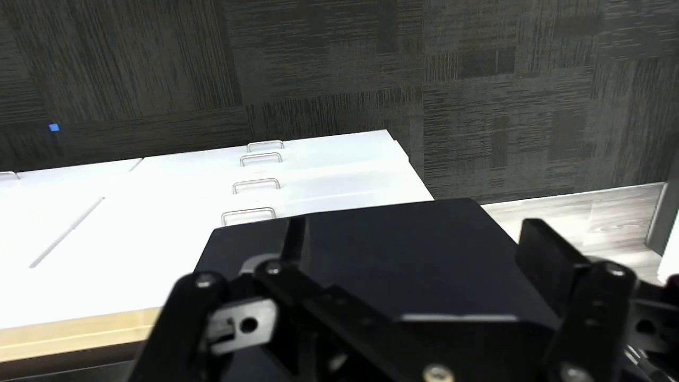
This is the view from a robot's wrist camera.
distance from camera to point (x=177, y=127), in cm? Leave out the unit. 131.9
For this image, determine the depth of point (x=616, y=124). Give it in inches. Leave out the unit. 58.6
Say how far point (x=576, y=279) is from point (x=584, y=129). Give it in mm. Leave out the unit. 1625
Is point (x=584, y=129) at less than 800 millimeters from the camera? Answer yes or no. no
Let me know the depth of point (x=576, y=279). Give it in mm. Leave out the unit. 124
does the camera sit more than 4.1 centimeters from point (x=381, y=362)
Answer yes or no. yes
